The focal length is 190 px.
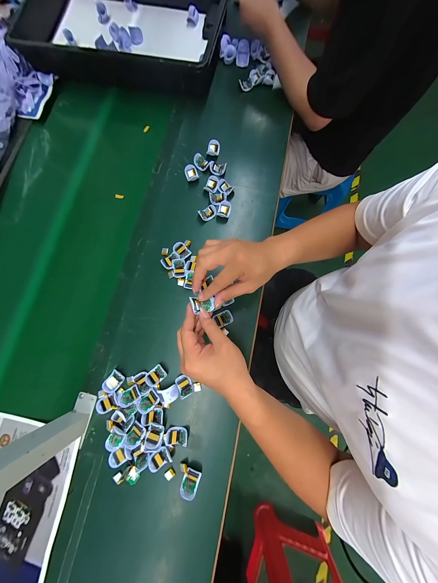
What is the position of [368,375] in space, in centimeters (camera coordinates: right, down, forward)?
(16.1, 9.0, 20.2)

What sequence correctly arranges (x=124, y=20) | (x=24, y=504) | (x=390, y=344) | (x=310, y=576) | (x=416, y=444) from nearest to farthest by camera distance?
(x=416, y=444)
(x=390, y=344)
(x=24, y=504)
(x=124, y=20)
(x=310, y=576)

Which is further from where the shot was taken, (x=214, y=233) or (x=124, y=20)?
(x=124, y=20)

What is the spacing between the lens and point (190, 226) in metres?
0.460

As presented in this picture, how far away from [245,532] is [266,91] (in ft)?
6.125

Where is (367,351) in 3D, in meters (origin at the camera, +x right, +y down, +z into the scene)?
(0.168, 0.068, 0.213)

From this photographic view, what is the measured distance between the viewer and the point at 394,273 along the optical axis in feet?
0.704

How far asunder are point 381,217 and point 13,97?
965 mm

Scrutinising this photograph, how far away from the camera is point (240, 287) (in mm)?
295

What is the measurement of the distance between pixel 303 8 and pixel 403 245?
3.096 feet

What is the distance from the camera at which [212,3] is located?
0.566m

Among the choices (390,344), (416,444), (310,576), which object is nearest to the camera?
(416,444)

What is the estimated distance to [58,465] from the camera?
36.5 centimetres

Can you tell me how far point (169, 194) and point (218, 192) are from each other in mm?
124

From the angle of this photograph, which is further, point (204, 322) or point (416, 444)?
point (204, 322)

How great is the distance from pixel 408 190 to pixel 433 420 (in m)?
0.278

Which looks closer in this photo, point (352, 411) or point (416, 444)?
point (416, 444)

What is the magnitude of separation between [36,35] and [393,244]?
1.294 metres

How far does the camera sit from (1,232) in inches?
20.12

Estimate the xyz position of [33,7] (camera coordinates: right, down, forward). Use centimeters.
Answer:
(-61.0, -93.4, 61.9)

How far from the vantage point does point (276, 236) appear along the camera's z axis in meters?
0.334

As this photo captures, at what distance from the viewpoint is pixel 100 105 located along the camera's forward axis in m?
0.622

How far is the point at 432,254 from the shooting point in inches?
7.31
